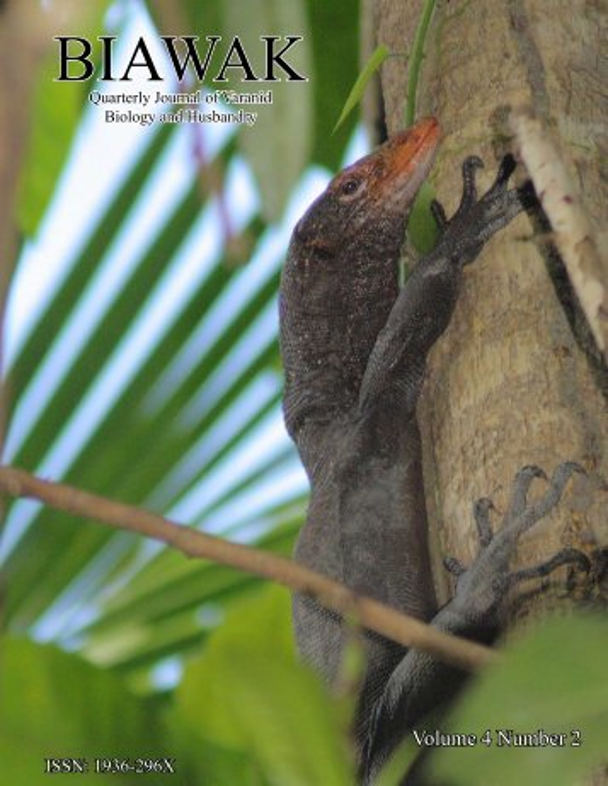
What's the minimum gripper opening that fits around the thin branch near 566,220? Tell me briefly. 0.013 m, roughly.
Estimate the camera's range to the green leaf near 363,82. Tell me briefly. It's about 0.807 m away.
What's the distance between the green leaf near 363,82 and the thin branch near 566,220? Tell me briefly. 0.193 m
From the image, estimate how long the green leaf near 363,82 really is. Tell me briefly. Estimated 0.043 m.
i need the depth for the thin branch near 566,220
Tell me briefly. Maybe 0.641 m.
